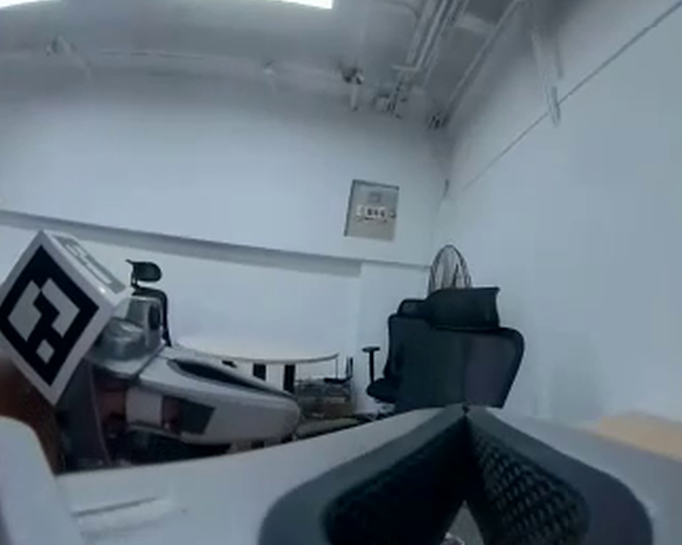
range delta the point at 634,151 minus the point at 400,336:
-1.8 metres
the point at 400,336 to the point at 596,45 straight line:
2.3 metres
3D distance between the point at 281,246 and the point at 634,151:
2.5 metres
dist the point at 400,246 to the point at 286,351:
1.5 metres
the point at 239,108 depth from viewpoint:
2.8 metres
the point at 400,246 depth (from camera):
2.8 metres
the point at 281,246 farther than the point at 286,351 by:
1.0 metres
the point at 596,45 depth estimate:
0.8 metres
